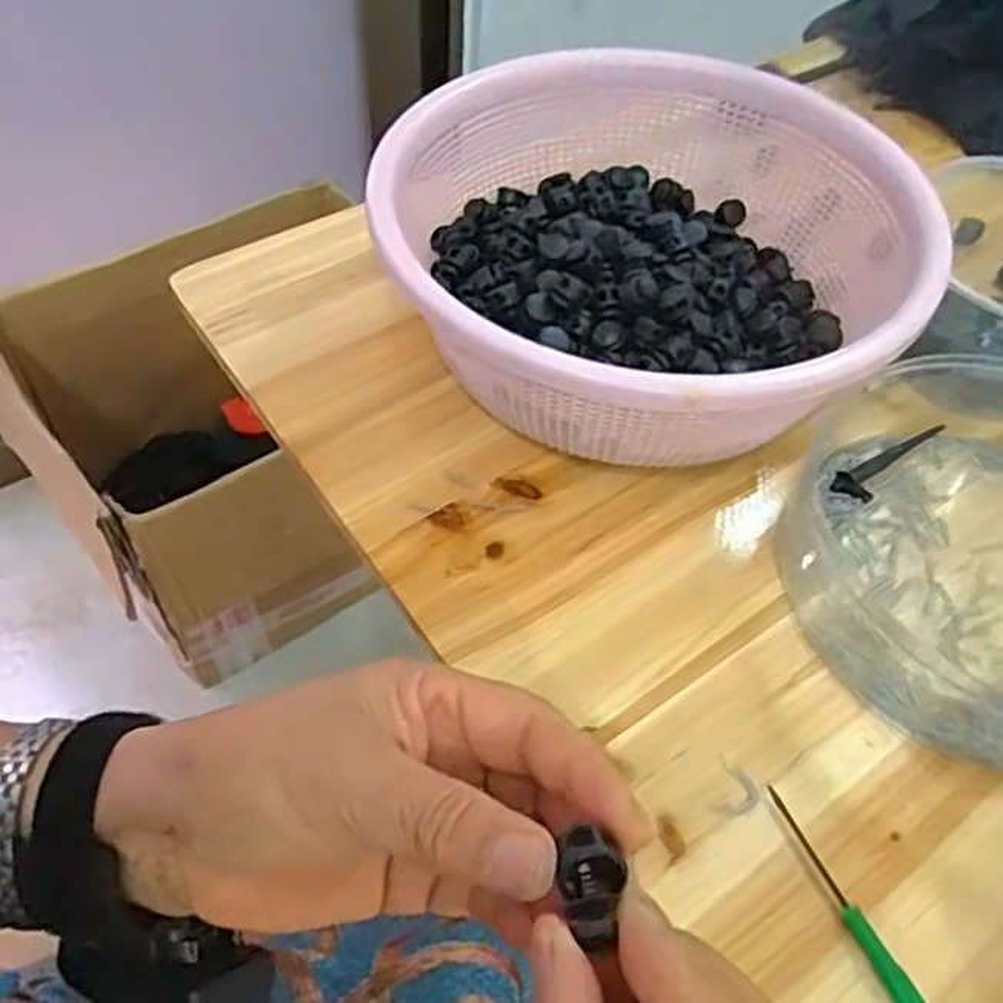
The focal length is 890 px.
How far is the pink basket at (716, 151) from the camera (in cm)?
47.0
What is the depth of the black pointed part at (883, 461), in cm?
46.2
